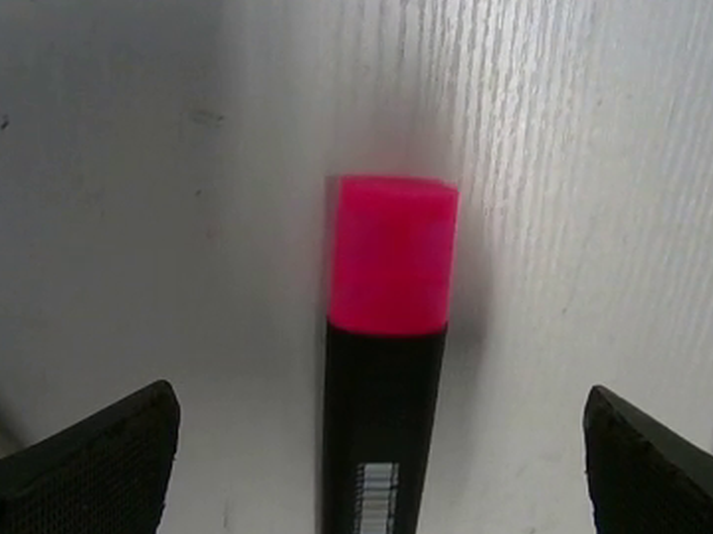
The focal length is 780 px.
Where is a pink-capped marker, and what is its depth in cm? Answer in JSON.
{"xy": [395, 222], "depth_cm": 16.3}
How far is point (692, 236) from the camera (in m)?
0.189
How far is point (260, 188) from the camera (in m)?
0.171
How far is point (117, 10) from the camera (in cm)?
15.4
